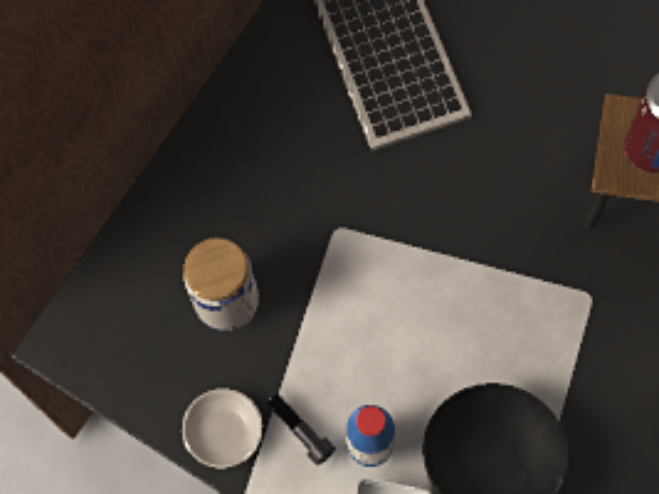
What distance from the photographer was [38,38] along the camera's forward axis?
130.4 centimetres

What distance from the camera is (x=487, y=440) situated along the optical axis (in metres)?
1.40

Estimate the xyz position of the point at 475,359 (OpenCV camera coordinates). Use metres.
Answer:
(0.171, 0.134, 1.440)

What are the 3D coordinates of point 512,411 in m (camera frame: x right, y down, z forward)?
(0.209, 0.189, 1.400)

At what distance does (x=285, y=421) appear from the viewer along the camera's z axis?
1400 mm

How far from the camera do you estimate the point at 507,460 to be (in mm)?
1390

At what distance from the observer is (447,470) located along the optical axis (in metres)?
1.38

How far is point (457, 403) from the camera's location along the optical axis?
4.569 feet

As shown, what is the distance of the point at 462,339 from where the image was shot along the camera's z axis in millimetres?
1449

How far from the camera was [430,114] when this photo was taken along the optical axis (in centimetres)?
154.2

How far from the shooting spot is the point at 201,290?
4.445ft

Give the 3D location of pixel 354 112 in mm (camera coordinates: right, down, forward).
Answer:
(30, -170, 1567)
